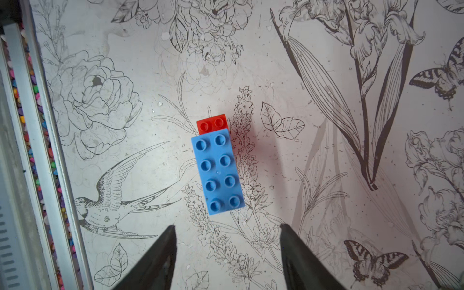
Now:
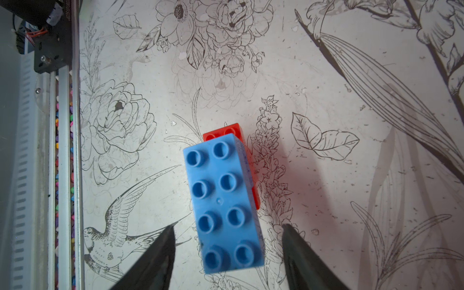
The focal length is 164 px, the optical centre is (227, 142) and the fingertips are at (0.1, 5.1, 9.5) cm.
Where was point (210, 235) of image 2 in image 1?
[213, 193]
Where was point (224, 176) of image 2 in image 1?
[222, 157]
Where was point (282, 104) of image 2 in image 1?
[255, 94]
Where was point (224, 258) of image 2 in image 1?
[221, 205]
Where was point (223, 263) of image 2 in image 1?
[221, 207]
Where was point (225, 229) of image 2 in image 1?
[222, 189]
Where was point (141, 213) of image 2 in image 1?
[134, 182]
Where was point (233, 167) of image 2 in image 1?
[228, 151]
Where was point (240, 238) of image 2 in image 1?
[231, 193]
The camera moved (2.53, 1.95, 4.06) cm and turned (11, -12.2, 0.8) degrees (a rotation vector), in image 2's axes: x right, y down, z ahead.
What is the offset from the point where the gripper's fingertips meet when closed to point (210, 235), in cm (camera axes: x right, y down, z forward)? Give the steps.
Match in image 1: (213, 193)
Lens distortion: small
Without the rotation = (213, 193) rotated by (-11, 12.2, -0.8) degrees = (249, 231)
Disparity in x = 249 - 210 = 39 px
Pixels from centre = 249 - 227 = 22 px
Depth = (focal length * move right - pixels from centre * move ahead) / disparity = (164 * 2.53 - 22 * 4.06) / 39 = (414.92 - 89.32) / 39 = 325.6 / 39 = 8.3 cm
Right of the camera ~ -0.9 cm
Down from the camera ~ 4.5 cm
Offset = (right, down, depth) - fingertips = (-0.9, 4.5, 8.3) - (0.1, 5.1, 9.5) = (-1.0, -0.6, -1.2) cm
Would the fingertips close on that exact spot? maybe
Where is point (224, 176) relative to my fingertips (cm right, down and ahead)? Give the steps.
Match in image 1: (222, 157)
Lens distortion: small
Without the rotation = (222, 157) rotated by (-11, 12.2, -0.8) degrees = (258, 190)
Disparity in x = 258 - 224 = 34 px
Pixels from centre = 258 - 227 = 31 px
Depth = (focal length * move right - pixels from centre * move ahead) / disparity = (164 * 2.53 - 31 * 4.06) / 34 = (414.92 - 125.86) / 34 = 289.06 / 34 = 8.5 cm
Right of the camera ~ -0.2 cm
Down from the camera ~ 1.6 cm
Offset = (right, down, depth) - fingertips = (-0.2, 1.6, 8.5) - (0.1, 5.1, 9.5) = (-0.3, -3.5, -1.0) cm
Would the fingertips close on that exact spot? no
